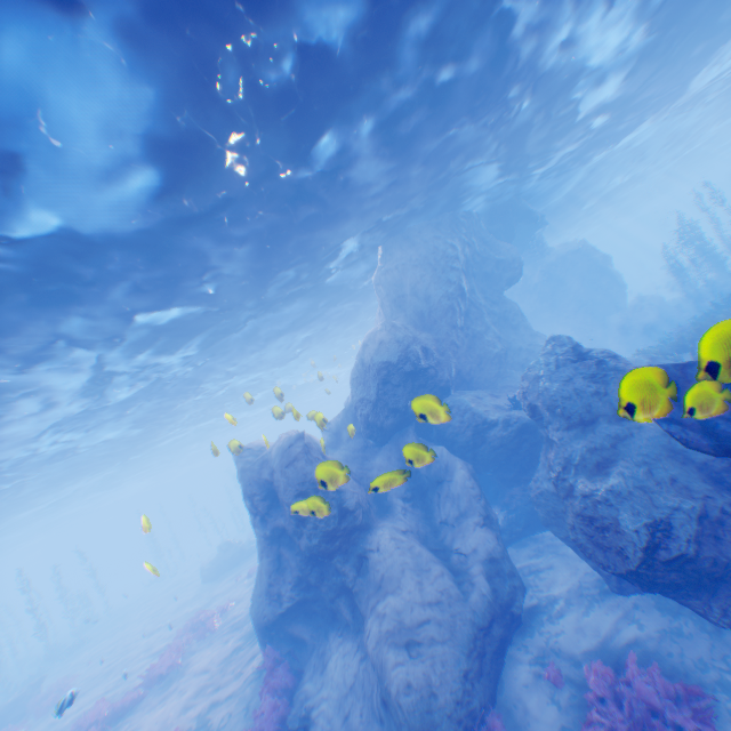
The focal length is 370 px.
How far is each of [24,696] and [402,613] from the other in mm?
28144

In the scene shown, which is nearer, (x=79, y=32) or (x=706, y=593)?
(x=79, y=32)

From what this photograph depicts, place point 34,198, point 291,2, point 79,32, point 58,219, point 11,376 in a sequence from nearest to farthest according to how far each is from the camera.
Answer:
point 79,32 → point 291,2 → point 34,198 → point 58,219 → point 11,376

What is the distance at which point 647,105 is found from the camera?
62.2 feet

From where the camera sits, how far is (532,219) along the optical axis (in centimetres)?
2338

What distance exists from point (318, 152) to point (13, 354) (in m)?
11.3

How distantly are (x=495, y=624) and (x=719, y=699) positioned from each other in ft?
13.3

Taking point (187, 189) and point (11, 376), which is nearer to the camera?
point (187, 189)

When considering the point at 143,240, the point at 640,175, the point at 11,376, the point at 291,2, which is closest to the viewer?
the point at 291,2

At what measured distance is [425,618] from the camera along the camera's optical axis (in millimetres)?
8805

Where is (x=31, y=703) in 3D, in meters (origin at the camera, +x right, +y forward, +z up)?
(-19.12, 20.92, -19.32)

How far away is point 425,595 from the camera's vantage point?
9.20m

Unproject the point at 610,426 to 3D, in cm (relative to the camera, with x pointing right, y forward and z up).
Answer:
(596, 889, -149)

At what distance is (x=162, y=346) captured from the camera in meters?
16.4

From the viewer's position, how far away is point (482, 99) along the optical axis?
1159cm

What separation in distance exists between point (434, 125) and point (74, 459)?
30.7 m

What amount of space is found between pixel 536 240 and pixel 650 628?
25.9m

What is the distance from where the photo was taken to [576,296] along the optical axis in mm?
29203

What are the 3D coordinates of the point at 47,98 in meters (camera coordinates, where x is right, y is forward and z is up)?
(-5.11, 5.87, 4.28)

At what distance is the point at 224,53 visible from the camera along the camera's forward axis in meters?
6.56

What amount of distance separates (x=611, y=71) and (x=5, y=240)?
2009cm

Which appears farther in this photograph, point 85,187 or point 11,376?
point 11,376

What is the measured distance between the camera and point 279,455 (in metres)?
11.0
